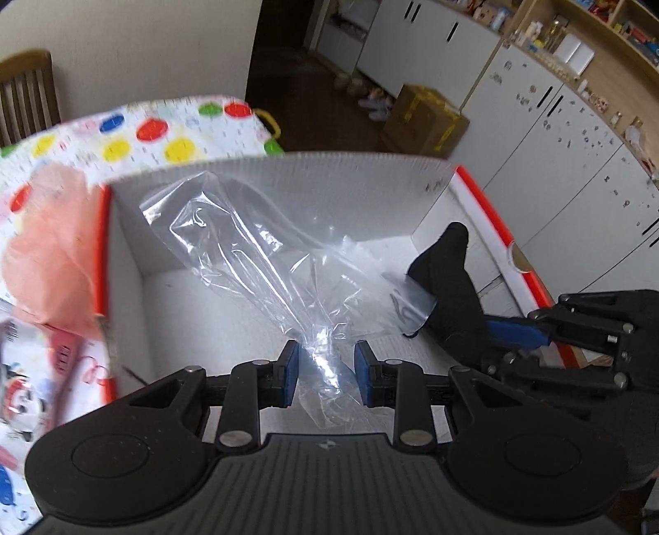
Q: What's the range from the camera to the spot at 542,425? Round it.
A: It's 5 cm away.
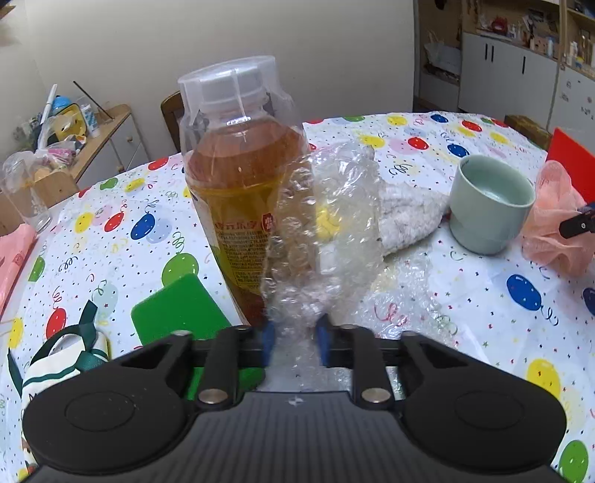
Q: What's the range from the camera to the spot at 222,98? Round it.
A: It's 9 cm away.
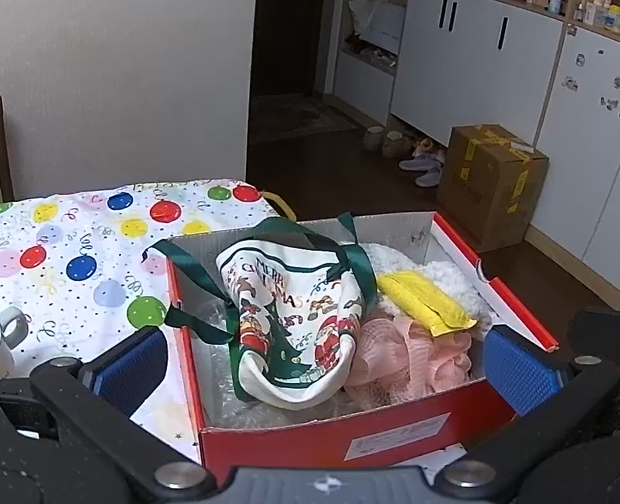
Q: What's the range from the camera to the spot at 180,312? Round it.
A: It's 34 cm away.
